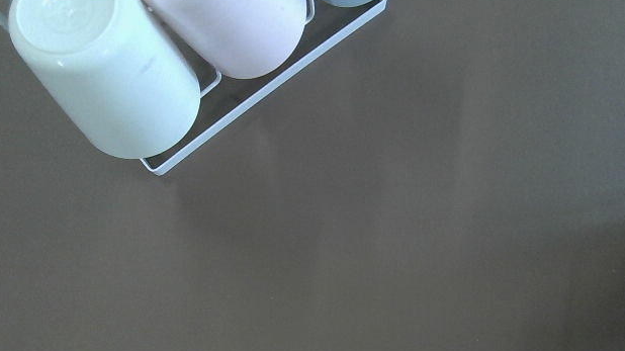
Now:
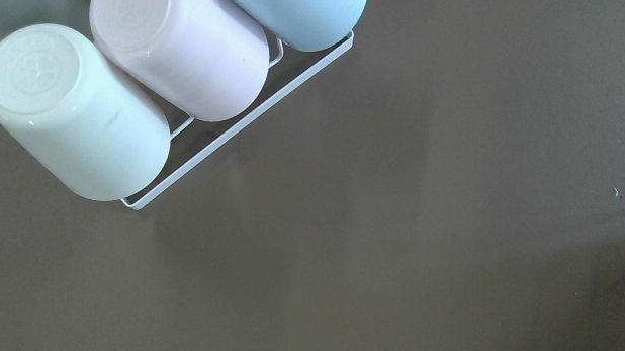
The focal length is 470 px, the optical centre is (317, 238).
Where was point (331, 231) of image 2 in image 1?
[360, 201]
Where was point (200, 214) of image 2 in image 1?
[225, 181]
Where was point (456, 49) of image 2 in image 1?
[495, 13]
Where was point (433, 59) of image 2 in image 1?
[470, 23]
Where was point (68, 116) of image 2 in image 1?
[99, 59]
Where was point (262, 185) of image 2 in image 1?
[289, 152]
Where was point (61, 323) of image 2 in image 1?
[80, 289]
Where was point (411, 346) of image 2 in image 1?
[440, 322]
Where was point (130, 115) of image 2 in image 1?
[162, 64]
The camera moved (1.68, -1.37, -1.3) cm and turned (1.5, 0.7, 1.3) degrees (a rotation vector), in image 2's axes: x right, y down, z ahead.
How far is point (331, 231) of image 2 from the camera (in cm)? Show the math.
Match in image 1: (360, 201)
Lens distortion: small
Corrected for the turn = (360, 201) rotated by (-1.5, -0.7, -1.3) degrees = (353, 212)
Shift in x = 353 - 331 = 22 px
Pixels from centre = 353 - 317 = 36 px
Depth = (focal length * move right - pixels from centre * move ahead) / shift = (470 * 1.68 - 36 * (-1.3)) / 22 = (789.6 - (-46.8)) / 22 = 836.4 / 22 = 38.0 cm
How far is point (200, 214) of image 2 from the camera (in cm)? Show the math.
Match in image 1: (225, 181)
Lens distortion: small
Corrected for the turn = (225, 181) rotated by (-1.5, -0.7, -1.3) degrees = (218, 195)
Shift in y = 195 - 214 = -19 px
Pixels from centre = 195 - 238 = -43 px
Depth = (focal length * move down - pixels from centre * move ahead) / shift = (470 * (-1.37) - (-43) * (-1.3)) / (-19) = (-643.9 - 55.9) / (-19) = -699.8 / (-19) = 36.8 cm
